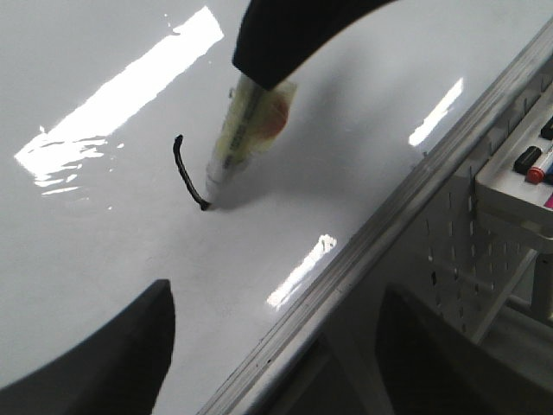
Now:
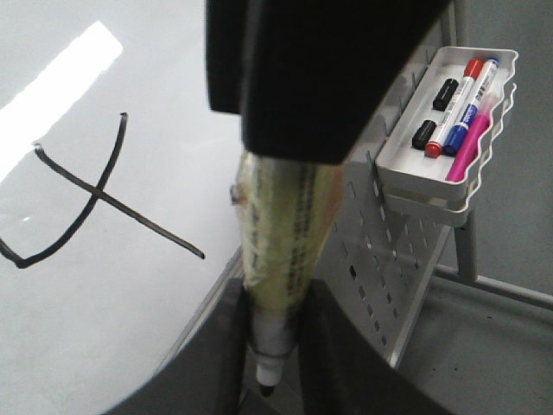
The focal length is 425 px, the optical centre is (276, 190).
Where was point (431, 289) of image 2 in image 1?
[500, 317]
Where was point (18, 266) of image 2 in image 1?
[202, 211]
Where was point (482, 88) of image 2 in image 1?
out of view
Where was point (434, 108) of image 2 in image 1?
[541, 136]
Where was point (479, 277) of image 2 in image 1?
[552, 315]
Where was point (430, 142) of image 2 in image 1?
[533, 167]
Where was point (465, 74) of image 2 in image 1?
out of view
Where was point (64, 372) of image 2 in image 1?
[226, 294]
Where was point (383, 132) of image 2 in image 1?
[487, 151]
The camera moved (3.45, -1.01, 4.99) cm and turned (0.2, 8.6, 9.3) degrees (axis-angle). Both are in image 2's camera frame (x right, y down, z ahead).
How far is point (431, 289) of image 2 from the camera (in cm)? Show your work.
Same point in image 1: (500, 317)
Lens distortion: small
With the camera's turn undone = (500, 317) rotated by (-0.2, -8.6, -9.3) degrees = (440, 280)
Disparity in x = 440 − 431 = 9 px, too small to triangulate
Depth by eye ≈ 107.4 cm
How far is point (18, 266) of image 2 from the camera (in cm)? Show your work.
Same point in image 1: (202, 211)
Lens distortion: small
With the camera's turn undone = (202, 211) rotated by (-0.2, -8.6, -9.3) degrees = (139, 231)
Disparity in x = 139 − 18 = 121 px
Pixels from centre = 139 − 276 = -137 px
Depth = (focal length × move right − pixels from centre × move ahead) / disparity = (425 × 3.45 − (-137) × 4.99) / 121 = (1466.25 − (-683.63)) / 121 = 2149.88 / 121 = 17.8 cm
